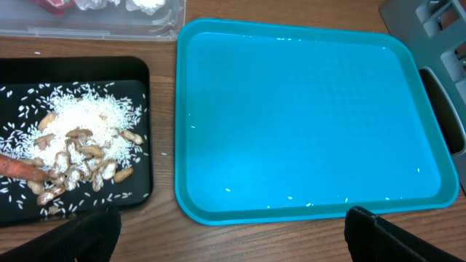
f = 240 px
Say whether the arm needs to shift left or right to align with the black tray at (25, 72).
left
What distance lies between the carrot and the tips of the gripper? (in cm)
27.4 centimetres
The black tray — how far ahead of the fingertips along the approach axis? (in cm)
21.5 centimetres
What is the vertical displacement of the black tray from the gripper axis in the gripper's frame? (in cm)
up 1.2 centimetres
